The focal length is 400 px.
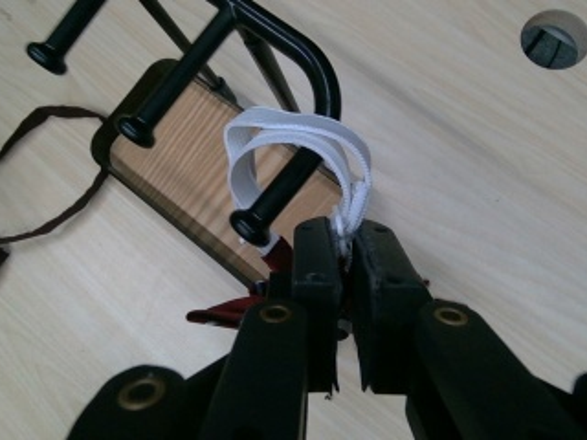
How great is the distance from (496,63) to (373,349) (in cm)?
29.8

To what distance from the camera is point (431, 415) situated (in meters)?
0.061

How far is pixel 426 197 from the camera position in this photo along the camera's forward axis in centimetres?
29.0

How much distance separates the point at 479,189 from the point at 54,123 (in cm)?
35.1

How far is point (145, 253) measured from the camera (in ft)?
1.033

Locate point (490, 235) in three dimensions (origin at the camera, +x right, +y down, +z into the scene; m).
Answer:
(0.140, 0.011, 0.279)

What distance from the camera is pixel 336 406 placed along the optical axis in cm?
27.7

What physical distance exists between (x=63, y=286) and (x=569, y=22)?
44.5 centimetres

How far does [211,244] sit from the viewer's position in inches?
11.76

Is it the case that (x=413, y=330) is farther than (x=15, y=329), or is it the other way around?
(x=15, y=329)

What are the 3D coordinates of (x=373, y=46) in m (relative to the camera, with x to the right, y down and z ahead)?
(0.063, -0.137, 0.313)

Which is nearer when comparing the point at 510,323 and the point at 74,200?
the point at 510,323

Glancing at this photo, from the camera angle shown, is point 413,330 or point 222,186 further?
point 222,186

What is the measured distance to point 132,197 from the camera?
324 millimetres

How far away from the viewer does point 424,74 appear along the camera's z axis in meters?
0.304

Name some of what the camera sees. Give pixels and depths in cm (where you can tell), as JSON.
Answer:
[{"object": "end peg", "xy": [279, 187], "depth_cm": 8.9}, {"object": "red bow", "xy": [224, 314]}]

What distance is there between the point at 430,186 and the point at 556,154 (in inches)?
3.60

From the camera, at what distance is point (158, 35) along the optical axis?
34.2 centimetres
